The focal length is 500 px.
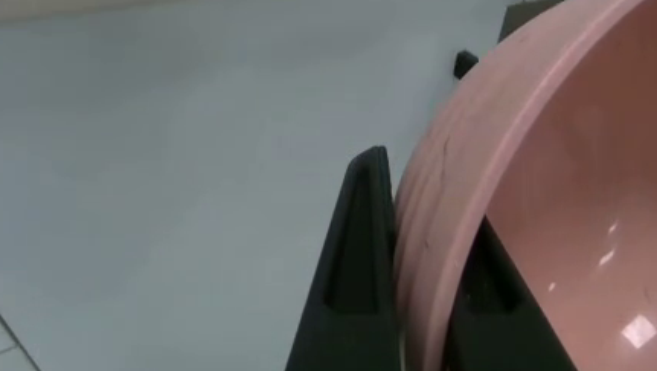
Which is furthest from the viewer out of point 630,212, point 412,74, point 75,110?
point 412,74

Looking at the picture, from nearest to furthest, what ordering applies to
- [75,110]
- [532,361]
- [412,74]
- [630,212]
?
[532,361] → [630,212] → [75,110] → [412,74]

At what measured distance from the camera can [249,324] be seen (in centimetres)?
44.0

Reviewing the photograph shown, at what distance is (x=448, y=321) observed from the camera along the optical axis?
7.3cm

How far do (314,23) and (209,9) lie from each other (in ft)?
0.221

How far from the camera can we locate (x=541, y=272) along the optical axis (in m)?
0.147

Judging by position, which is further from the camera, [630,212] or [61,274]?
[61,274]

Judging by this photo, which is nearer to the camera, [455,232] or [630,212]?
[455,232]

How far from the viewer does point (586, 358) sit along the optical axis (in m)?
0.147

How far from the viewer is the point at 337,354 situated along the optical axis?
70 millimetres

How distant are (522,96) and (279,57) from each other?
24.6 cm

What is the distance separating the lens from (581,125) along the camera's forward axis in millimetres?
135

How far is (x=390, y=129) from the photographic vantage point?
40.0cm

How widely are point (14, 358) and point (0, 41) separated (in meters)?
0.206

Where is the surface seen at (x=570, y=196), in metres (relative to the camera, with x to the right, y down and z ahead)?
(0.073, 0.003, 0.144)

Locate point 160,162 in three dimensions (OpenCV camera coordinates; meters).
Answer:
(-0.098, -0.013, 0.304)

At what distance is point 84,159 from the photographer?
10.94 inches

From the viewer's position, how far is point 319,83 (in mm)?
334

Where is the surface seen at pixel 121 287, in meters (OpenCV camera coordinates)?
(-0.137, 0.068, 0.341)

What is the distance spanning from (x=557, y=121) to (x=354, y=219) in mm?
74

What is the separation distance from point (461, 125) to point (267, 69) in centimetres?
23.5

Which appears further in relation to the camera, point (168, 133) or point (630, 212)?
point (168, 133)

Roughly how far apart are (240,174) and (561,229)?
0.236 metres
